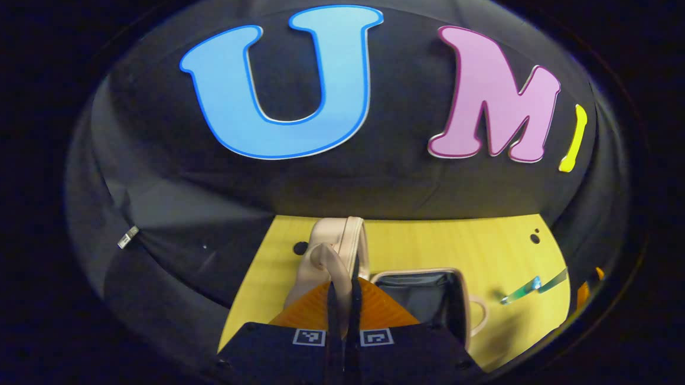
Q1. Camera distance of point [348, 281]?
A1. 4.4 inches

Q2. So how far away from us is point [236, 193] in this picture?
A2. 18.7 inches

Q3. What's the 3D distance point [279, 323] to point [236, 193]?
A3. 19.5 inches

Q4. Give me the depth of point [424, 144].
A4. 12.0 inches

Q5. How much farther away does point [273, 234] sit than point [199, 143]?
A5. 10.8 inches

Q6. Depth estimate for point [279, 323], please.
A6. 2.6 inches

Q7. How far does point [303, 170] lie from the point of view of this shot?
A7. 14.9 inches

